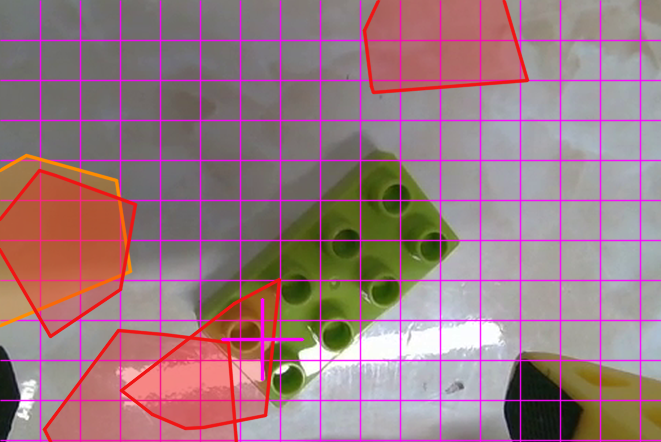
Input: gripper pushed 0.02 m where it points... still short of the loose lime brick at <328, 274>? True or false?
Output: True
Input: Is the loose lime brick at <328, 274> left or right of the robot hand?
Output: right
